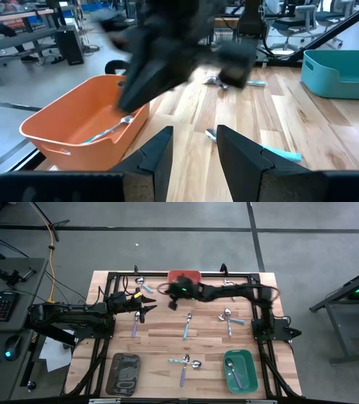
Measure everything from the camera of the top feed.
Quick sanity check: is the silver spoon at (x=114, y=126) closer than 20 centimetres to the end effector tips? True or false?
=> false
